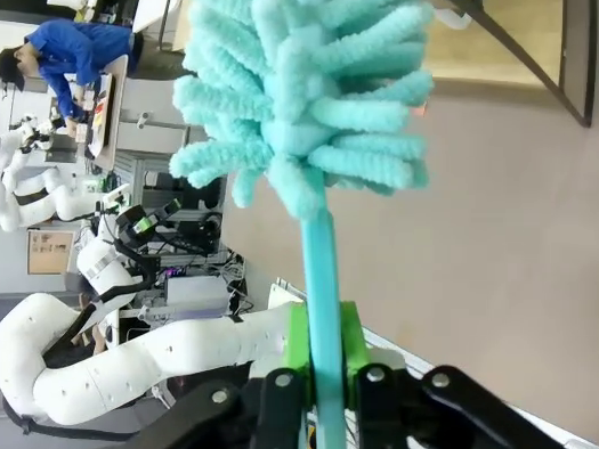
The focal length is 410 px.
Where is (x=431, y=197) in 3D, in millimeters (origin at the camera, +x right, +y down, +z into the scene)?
(195, -39, 581)

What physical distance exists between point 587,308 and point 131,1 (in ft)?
17.650

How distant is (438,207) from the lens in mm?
573

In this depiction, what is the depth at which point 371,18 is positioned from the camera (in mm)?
103

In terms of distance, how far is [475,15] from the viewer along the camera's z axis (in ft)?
0.618

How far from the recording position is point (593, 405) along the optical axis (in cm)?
38.2

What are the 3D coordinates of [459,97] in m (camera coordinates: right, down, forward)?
(0.230, -0.183, 0.539)

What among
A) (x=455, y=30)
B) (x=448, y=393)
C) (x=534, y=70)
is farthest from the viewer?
(x=455, y=30)

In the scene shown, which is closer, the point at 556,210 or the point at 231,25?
the point at 231,25

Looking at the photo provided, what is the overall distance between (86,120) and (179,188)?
804 millimetres

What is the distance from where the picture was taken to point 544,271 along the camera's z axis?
0.448 meters

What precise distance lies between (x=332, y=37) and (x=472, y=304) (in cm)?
51.1

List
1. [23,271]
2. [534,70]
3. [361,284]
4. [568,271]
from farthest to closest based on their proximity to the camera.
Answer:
1. [23,271]
2. [361,284]
3. [568,271]
4. [534,70]

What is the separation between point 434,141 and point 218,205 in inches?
77.85

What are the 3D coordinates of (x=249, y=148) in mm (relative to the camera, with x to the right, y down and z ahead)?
(-15, -22, 117)

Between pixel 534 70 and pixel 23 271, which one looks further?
pixel 23 271

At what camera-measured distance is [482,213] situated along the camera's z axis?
0.519 meters

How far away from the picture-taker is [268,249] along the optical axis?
0.890m

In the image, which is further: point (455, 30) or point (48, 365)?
point (48, 365)

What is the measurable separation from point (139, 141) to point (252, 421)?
3.145 metres

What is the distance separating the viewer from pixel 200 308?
8.018ft

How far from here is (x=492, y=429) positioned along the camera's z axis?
0.286 ft

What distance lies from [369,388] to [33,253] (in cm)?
322.3
